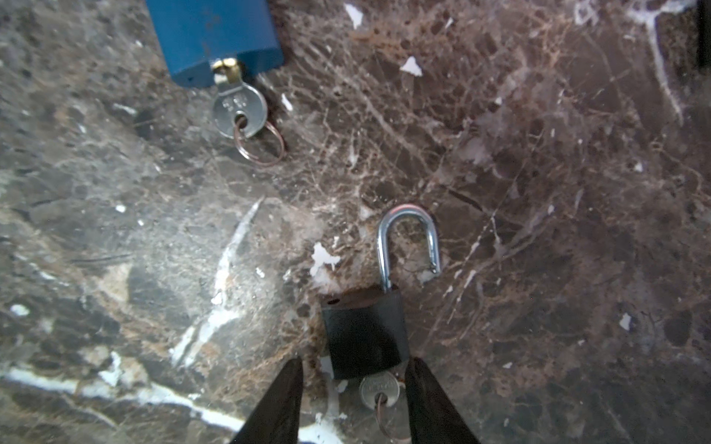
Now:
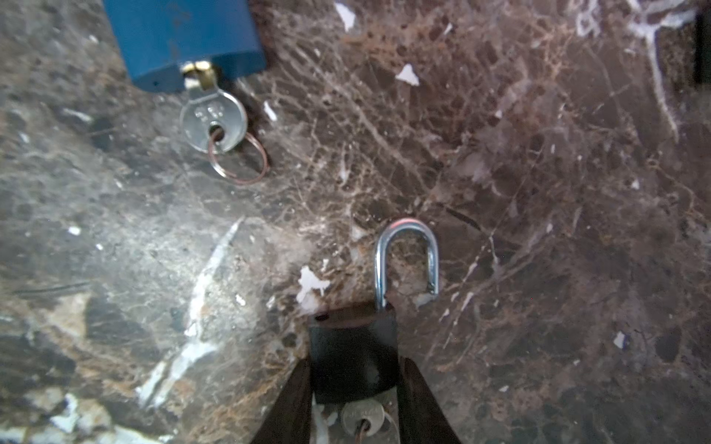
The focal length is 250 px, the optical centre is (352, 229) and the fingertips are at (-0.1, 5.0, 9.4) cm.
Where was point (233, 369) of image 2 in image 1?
[253, 335]
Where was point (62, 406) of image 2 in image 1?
[108, 362]
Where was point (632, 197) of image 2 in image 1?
[635, 179]
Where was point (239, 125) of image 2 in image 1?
[260, 114]
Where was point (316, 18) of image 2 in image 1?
[327, 18]
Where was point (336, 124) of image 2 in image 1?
[345, 112]
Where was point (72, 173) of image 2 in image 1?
[119, 158]
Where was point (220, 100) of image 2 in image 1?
[244, 92]
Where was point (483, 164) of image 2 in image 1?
[484, 148]
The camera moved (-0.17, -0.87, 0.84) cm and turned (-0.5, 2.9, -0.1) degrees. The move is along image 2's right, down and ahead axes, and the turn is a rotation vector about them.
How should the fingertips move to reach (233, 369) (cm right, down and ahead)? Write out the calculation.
Same point in image 1: (253, 335)
Lens distortion: small
Corrected for the turn = (253, 335) rotated by (0.5, -2.9, 0.1) degrees = (238, 335)
Shift in y = 335 − 369 = -34 px
Pixels from centre = 335 − 229 = 106 px
Depth = (focal length × move down − pixels from centre × move ahead) ÷ shift = (250 × (-0.87) − 106 × 0.84) ÷ (-34) = (-217.5 − 89.04) ÷ (-34) = -306.54 ÷ (-34) = 9.0 cm
Right of the camera ≈ -4.3 cm
Down from the camera ≈ 4.7 cm
Offset = (right, down, depth) − fingertips = (-4.3, 4.7, 9.0) − (-0.1, 5.0, 9.4) = (-4.2, -0.3, -0.4) cm
If I closed now, would that point be between the fingertips? maybe
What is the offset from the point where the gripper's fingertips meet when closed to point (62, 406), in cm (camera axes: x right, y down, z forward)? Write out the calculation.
Same point in image 1: (108, 362)
Lens distortion: small
Corrected for the turn = (108, 362) rotated by (0.5, -2.9, 0.1) degrees = (83, 366)
Shift in y = 366 − 406 = -40 px
Pixels from centre = 366 − 229 = 137 px
Depth = (focal length × move down − pixels from centre × move ahead) ÷ shift = (250 × (-0.87) − 137 × 0.84) ÷ (-40) = (-217.5 − 115.08) ÷ (-40) = -332.58 ÷ (-40) = 8.3 cm
Right of the camera ≈ -9.7 cm
Down from the camera ≈ 5.5 cm
Offset = (right, down, depth) − fingertips = (-9.7, 5.5, 8.3) − (-0.1, 5.0, 9.4) = (-9.6, 0.5, -1.1) cm
If I closed now, would that point be between the fingertips? no
